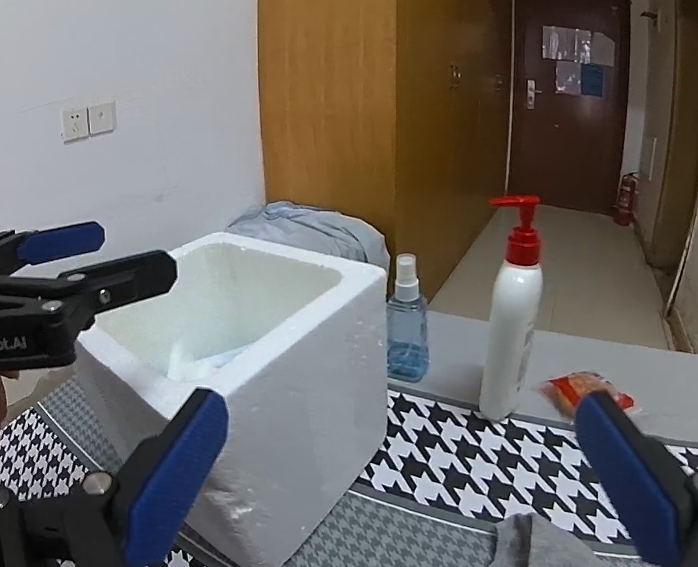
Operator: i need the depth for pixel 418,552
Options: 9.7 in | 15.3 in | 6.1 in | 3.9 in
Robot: 9.7 in
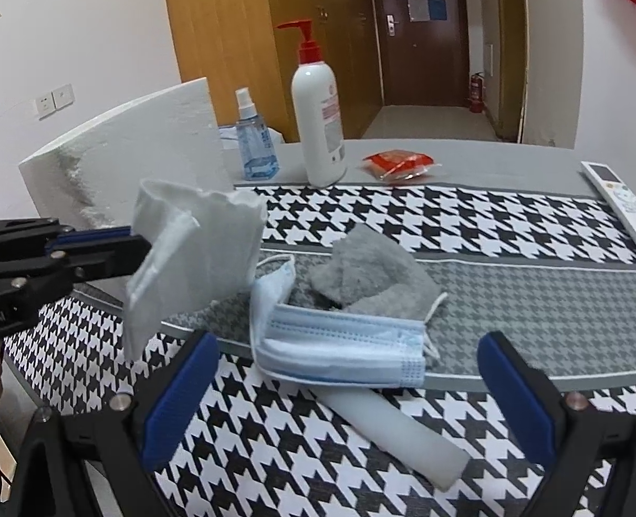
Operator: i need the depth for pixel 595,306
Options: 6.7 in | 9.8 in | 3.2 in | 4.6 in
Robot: 6.7 in
